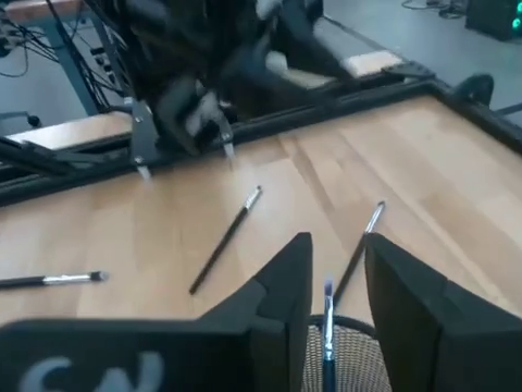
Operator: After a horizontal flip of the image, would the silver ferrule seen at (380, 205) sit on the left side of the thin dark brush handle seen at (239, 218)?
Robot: yes
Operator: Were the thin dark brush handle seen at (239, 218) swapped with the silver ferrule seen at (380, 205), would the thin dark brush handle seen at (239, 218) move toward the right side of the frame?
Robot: yes
